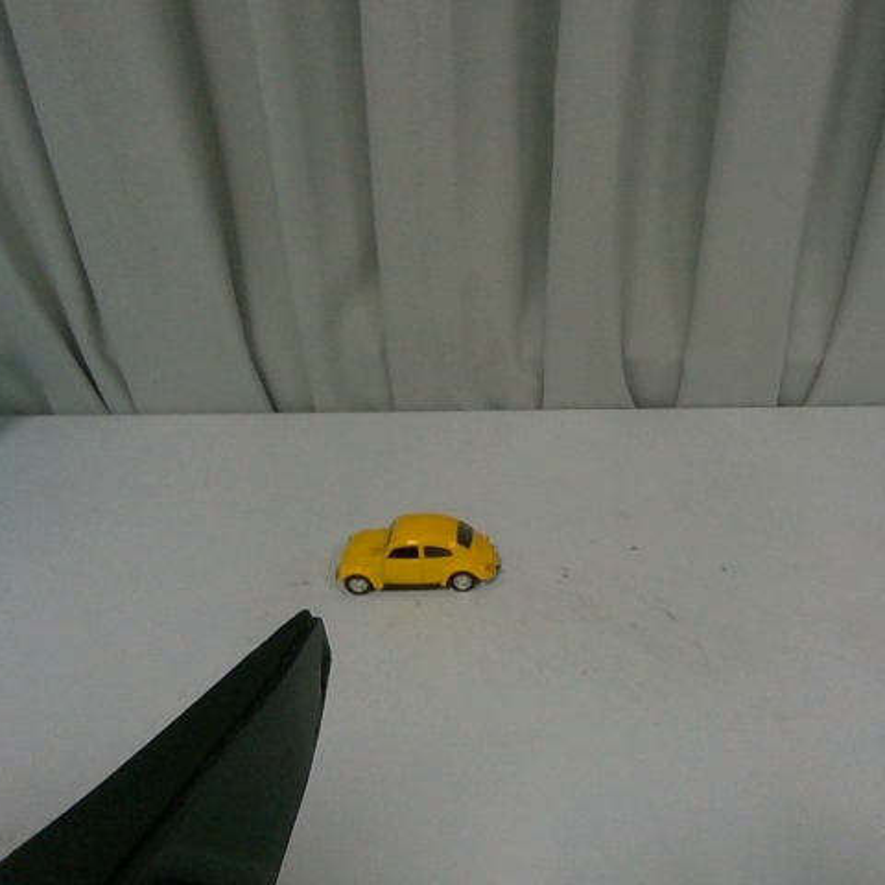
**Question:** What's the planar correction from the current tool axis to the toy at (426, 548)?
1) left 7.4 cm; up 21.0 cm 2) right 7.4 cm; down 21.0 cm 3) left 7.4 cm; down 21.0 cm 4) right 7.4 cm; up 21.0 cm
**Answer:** 3

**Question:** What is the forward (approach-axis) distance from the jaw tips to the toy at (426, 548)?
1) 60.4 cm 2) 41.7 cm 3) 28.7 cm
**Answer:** 3

